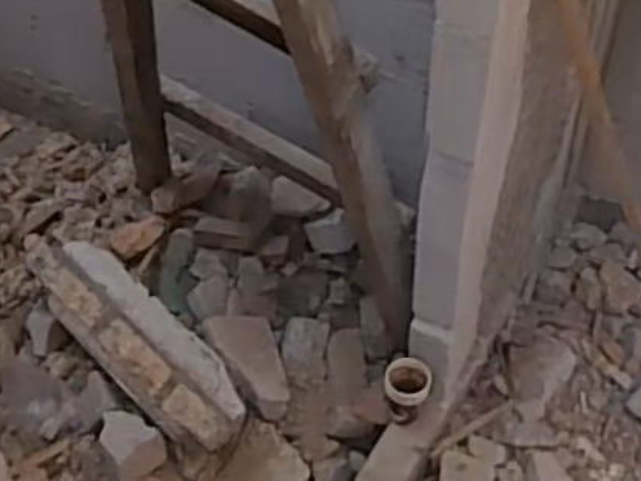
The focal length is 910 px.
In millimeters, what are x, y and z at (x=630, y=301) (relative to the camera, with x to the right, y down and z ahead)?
(618, 121, 1836)

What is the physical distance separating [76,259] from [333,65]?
689 mm

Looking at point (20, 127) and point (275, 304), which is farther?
point (20, 127)

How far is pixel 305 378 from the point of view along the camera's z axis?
1.726m

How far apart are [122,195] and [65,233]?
0.151 meters

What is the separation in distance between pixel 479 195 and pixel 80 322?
30.93 inches

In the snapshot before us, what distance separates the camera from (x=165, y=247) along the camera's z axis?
1867mm

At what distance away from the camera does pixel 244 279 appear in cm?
181.5

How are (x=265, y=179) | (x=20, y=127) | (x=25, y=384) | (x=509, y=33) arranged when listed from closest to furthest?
(x=509, y=33) < (x=25, y=384) < (x=265, y=179) < (x=20, y=127)

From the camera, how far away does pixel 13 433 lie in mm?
1652

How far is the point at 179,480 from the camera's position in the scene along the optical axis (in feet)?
5.308

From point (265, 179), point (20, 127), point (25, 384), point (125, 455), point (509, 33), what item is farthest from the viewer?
point (20, 127)

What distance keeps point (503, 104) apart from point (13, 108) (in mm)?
1598

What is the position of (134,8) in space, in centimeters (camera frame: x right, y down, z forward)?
(-29.6, -37.0, 144.9)

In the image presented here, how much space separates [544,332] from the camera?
5.797 ft

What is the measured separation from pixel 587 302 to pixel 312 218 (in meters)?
0.574

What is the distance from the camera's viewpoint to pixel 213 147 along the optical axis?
2020 mm

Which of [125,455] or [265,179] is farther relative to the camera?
[265,179]

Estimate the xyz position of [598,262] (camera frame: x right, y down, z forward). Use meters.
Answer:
(0.569, 0.046, 1.886)

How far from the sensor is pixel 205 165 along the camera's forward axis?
6.500ft

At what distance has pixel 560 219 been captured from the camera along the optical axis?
1940mm

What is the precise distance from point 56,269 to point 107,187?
0.376 metres

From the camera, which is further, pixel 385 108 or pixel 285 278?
pixel 285 278
